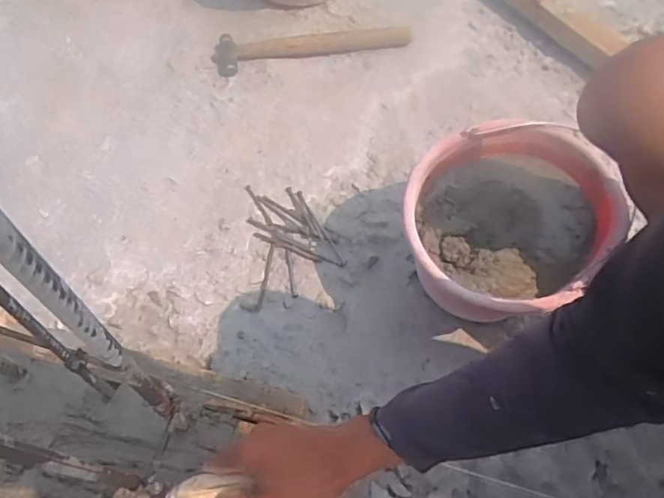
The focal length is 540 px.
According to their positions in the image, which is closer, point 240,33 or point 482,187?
point 482,187

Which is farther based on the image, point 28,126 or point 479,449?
point 28,126

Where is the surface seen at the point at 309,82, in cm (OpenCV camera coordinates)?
(-3.8, -27.9, 91.6)

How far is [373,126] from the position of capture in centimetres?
86.6

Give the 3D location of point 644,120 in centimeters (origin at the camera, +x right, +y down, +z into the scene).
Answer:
(26.6, -10.9, 46.3)

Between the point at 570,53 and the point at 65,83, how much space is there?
34.51 inches

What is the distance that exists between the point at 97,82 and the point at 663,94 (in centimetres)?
83.2

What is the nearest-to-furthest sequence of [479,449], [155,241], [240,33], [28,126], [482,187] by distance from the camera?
[479,449] < [482,187] < [155,241] < [28,126] < [240,33]

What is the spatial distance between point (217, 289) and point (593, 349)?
482 millimetres

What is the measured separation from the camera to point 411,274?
723 millimetres

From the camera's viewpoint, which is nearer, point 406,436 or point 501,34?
point 406,436

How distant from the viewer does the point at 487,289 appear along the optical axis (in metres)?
0.570

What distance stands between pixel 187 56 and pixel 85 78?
0.175m

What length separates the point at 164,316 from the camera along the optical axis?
0.695 meters

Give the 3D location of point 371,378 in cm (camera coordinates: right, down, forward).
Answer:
(4.7, 15.4, 64.9)

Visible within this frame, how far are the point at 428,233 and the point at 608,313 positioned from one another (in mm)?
280

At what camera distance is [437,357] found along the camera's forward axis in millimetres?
669

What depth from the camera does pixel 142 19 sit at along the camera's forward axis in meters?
0.976

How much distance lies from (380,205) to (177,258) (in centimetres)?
29.5

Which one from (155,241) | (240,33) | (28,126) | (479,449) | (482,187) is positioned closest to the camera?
(479,449)

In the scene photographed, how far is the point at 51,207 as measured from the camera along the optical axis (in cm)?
75.9

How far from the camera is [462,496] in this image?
1.946ft

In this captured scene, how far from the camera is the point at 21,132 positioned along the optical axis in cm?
85.0
